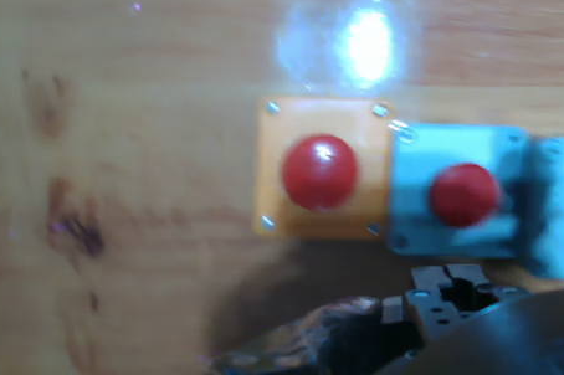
How far back from the lens is the orange box?
approx. 0.302 m
teleop here, will the orange box fit between the pads at 0.044 m open? Yes or no?
no
